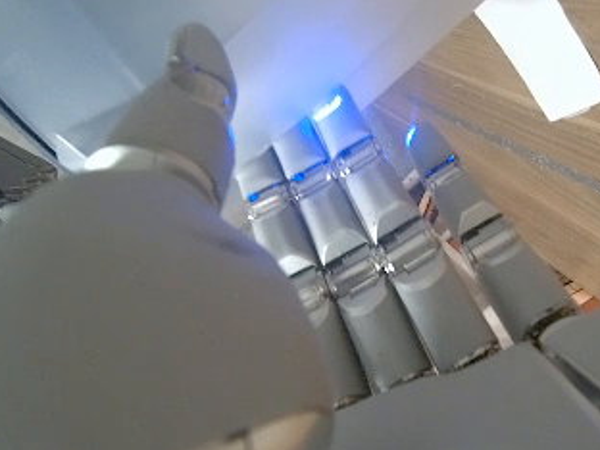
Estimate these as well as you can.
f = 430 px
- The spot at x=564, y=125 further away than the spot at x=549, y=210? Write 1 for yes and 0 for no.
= 0
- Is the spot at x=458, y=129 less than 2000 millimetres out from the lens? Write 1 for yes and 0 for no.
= 1
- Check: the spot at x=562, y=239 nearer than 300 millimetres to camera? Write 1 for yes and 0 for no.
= 0
